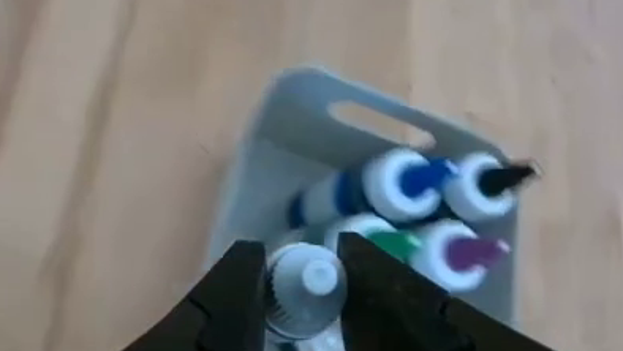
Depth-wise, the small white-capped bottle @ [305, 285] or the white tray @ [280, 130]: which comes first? small white-capped bottle
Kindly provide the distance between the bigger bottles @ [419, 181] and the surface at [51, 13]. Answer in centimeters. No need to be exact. 21
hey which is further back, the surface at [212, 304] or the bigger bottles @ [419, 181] bigger bottles @ [419, 181]
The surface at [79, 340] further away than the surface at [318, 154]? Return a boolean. false
